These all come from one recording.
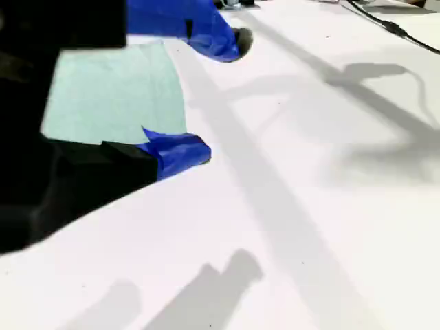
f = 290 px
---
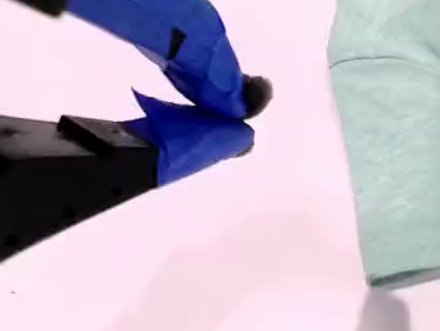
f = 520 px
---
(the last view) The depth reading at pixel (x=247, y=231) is 213 mm.
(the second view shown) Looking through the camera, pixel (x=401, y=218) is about 164 mm away.
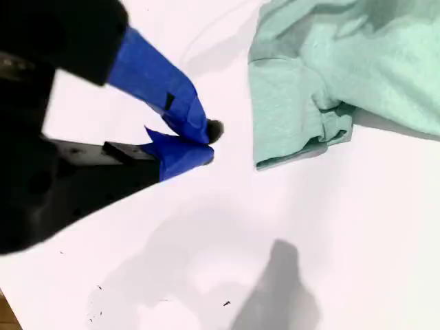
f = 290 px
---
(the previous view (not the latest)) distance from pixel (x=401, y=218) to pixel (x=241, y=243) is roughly 72 mm
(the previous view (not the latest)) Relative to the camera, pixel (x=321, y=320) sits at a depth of 179 mm.
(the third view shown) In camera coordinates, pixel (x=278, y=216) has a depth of 174 mm.
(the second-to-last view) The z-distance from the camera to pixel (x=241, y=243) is 214 mm.
